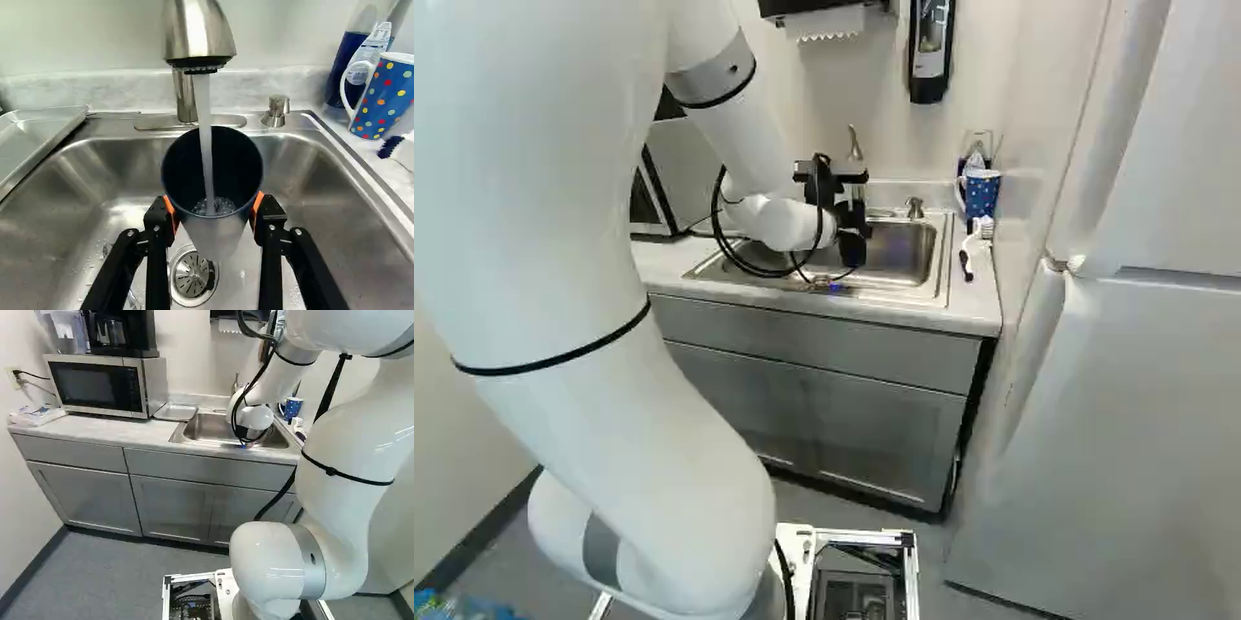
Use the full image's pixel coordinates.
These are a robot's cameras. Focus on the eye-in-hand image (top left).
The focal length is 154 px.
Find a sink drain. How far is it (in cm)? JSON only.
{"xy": [192, 274], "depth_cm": 32.3}
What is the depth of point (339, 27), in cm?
30.8
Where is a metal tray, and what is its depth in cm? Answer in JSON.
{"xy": [38, 135], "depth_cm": 30.6}
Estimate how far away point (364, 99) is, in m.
0.263
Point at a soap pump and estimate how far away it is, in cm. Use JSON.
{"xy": [277, 110], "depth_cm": 31.6}
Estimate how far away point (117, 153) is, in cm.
33.0
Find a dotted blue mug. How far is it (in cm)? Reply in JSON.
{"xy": [386, 97], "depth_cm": 23.6}
